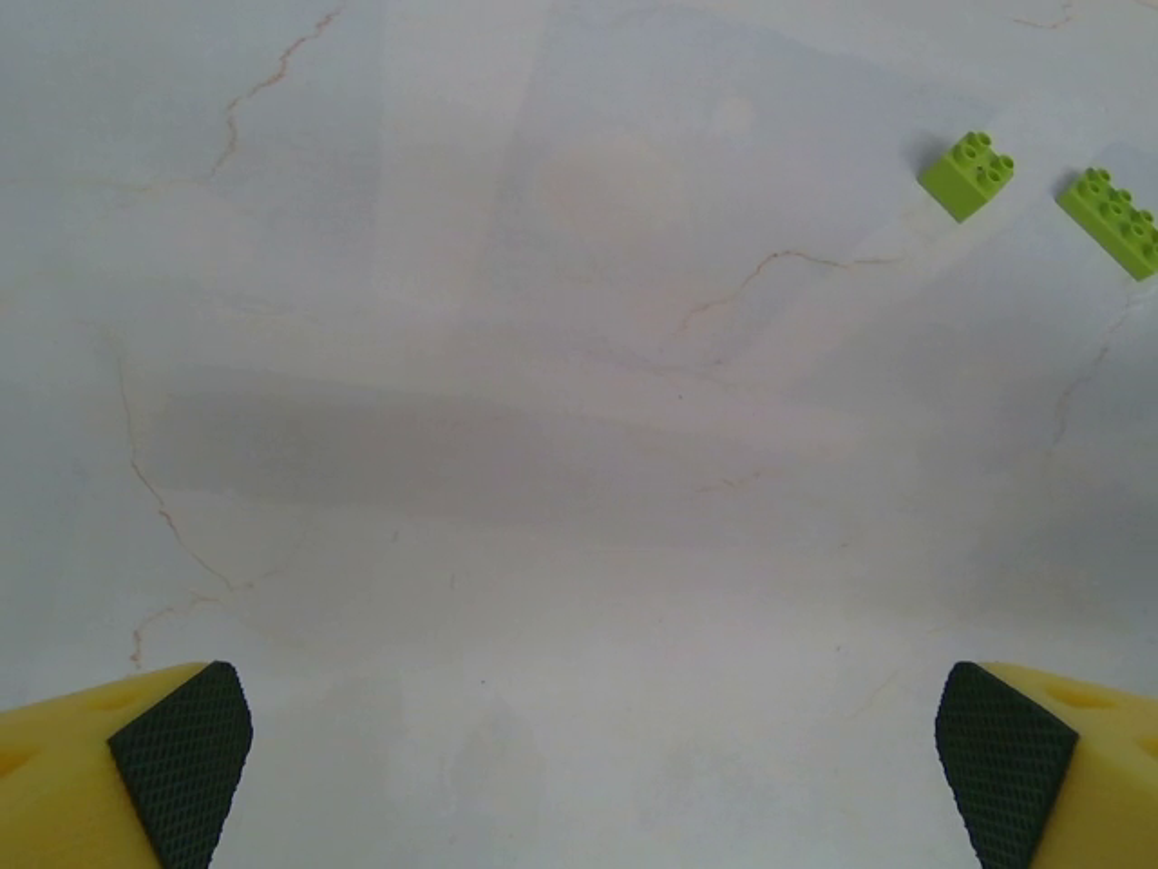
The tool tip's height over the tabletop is 0.129 metres.
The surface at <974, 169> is 0.018 metres above the tabletop.
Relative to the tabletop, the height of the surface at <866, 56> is 0.000 metres.
